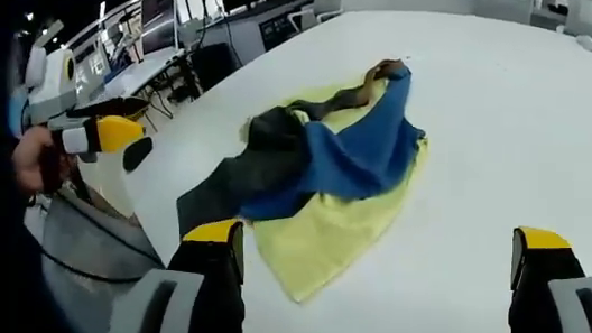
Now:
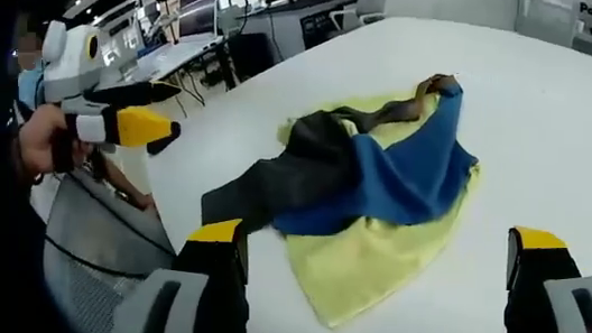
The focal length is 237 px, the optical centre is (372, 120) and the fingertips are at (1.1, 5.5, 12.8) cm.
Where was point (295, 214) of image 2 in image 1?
[258, 202]
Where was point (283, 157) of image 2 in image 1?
[245, 153]
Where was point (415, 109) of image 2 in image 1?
[364, 94]
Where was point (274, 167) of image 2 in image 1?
[237, 163]
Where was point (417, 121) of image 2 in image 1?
[367, 105]
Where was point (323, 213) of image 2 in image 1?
[283, 198]
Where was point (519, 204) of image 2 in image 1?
[472, 171]
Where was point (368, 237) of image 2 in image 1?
[323, 213]
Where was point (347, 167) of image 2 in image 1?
[300, 153]
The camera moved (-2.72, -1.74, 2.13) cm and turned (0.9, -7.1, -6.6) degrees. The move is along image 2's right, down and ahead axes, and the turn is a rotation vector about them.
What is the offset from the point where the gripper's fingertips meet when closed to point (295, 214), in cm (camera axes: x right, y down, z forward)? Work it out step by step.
In image 1: (258, 202)
Lens distortion: large, but it has little effect on this depth
With the camera's turn undone = (258, 202) rotated by (-0.9, 7.1, 6.6) degrees = (284, 190)
Shift in y = 190 - 214 = -24 px
Pixels from centre = 190 - 120 = 70 px
Depth = (focal length * move down - pixels from centre * move ahead) / shift = (237 * (-1.74) - 70 * 2.13) / (-24) = (-412.38 - 149.1) / (-24) = -561.48 / (-24) = 23.4 cm
Right of the camera ~ -8.4 cm
Down from the camera ~ 10.2 cm
Offset = (right, down, depth) - fingertips = (-8.4, 10.2, 23.4) - (1.1, 5.5, 12.8) = (-9.5, 4.7, 10.6) cm
Between the fingers? no
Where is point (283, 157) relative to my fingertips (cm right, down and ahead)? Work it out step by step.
In image 1: (245, 153)
Lens distortion: large, but it has little effect on this depth
With the camera's turn undone = (245, 153) rotated by (-0.9, 7.1, 6.6) degrees = (277, 142)
Shift in y = 142 - 157 = -15 px
Pixels from centre = 142 - 120 = 22 px
Depth = (focal length * move down - pixels from centre * move ahead) / shift = (237 * (-1.74) - 22 * 2.13) / (-15) = (-412.38 - 46.86) / (-15) = -459.24 / (-15) = 30.6 cm
Right of the camera ~ -12.2 cm
Down from the camera ~ 5.1 cm
Offset = (right, down, depth) - fingertips = (-12.2, 5.1, 30.6) - (1.1, 5.5, 12.8) = (-13.3, -0.4, 17.8) cm
Between the fingers? no
